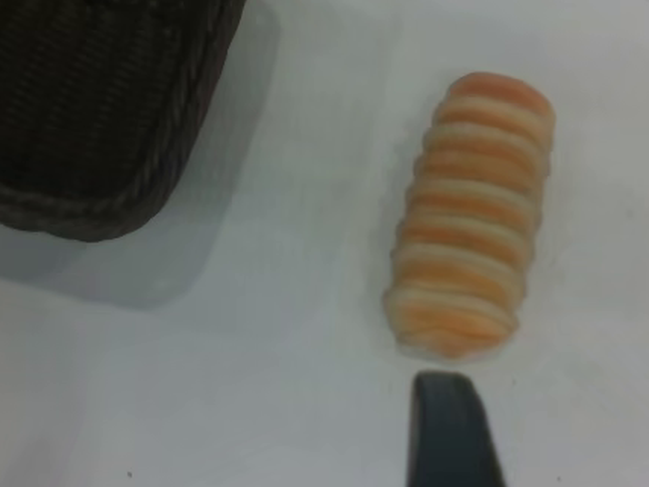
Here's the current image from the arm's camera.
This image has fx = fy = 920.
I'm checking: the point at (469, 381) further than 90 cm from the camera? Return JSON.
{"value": false}
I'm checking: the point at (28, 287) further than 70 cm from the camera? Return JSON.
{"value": false}
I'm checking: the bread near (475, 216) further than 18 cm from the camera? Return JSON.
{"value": true}
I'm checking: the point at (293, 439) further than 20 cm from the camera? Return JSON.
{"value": true}
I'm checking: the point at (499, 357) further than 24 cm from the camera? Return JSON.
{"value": true}
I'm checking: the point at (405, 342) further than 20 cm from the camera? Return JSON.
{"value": true}
